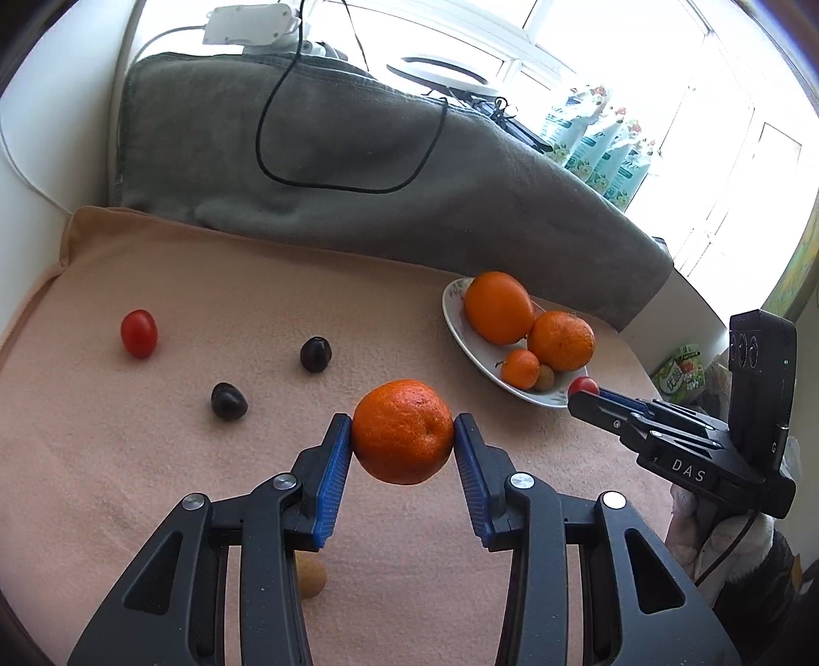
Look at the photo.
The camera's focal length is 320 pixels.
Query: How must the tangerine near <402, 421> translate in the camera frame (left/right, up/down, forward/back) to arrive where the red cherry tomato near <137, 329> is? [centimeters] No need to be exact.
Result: 18 cm left / 3 cm up / 5 cm forward
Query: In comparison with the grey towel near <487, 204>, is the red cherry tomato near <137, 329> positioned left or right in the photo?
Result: Left
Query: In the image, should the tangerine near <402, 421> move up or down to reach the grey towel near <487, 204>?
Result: Up
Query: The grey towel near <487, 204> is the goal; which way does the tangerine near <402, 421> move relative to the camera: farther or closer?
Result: Farther
